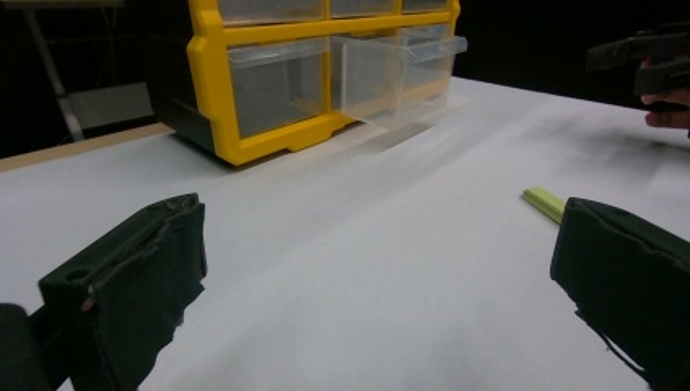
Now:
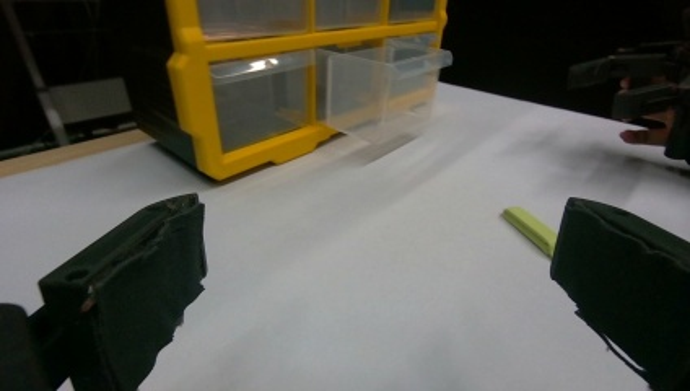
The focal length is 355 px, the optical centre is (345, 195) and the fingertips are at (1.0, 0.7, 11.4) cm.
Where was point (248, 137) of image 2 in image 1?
[264, 125]
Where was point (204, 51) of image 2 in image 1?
[222, 35]
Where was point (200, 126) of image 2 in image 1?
[219, 110]
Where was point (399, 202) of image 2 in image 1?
[416, 186]
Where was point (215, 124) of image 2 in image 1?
[233, 109]
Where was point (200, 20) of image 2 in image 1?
[219, 5]
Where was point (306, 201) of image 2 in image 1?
[323, 185]
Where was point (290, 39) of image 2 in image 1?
[306, 26]
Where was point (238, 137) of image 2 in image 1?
[254, 125]
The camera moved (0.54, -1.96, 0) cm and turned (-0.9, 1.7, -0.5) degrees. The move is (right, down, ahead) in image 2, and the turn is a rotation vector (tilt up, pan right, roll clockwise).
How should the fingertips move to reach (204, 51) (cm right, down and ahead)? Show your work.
In image 1: (222, 35)
Lens distortion: small
Corrected for the turn = (222, 35) rotated by (0.9, -1.7, 0.5) degrees = (211, 25)
Disparity in y = 25 − 51 = -26 px
Pixels from centre = 25 − 195 = -170 px
Depth = (focal length × move down − pixels from centre × move ahead) ÷ disparity = (355 × (-1.96) − (-170) × 0) ÷ (-26) = (-695.8 − 0) ÷ (-26) = -695.8 ÷ (-26) = 26.8 cm
Right of the camera = (x − centre x) × depth ÷ focal length = (204 − 345) × 26.8 ÷ 355 = -10.6 cm
Down from the camera = (y − centre y) × depth ÷ focal length = (51 − 195) × 26.8 ÷ 355 = -10.9 cm
Offset = (right, down, depth) − fingertips = (-10.6, -10.9, 26.8) − (1.0, 0.7, 11.4) = (-11.6, -11.6, 15.4) cm
Between the fingers? no
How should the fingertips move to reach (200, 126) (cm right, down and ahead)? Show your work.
In image 1: (219, 110)
Lens distortion: small
Corrected for the turn = (219, 110) rotated by (0.9, -1.7, 0.5) degrees = (207, 102)
Disparity in y = 102 − 126 = -24 px
Pixels from centre = 102 − 195 = -93 px
Depth = (focal length × move down − pixels from centre × move ahead) ÷ disparity = (355 × (-1.96) − (-93) × 0) ÷ (-24) = (-695.8 − 0) ÷ (-24) = -695.8 ÷ (-24) = 29.0 cm
Right of the camera = (x − centre x) × depth ÷ focal length = (200 − 345) × 29.0 ÷ 355 = -11.8 cm
Down from the camera = (y − centre y) × depth ÷ focal length = (126 − 195) × 29.0 ÷ 355 = -5.6 cm
Offset = (right, down, depth) − fingertips = (-11.8, -5.6, 29.0) − (1.0, 0.7, 11.4) = (-12.8, -6.3, 17.6) cm
Between the fingers? no
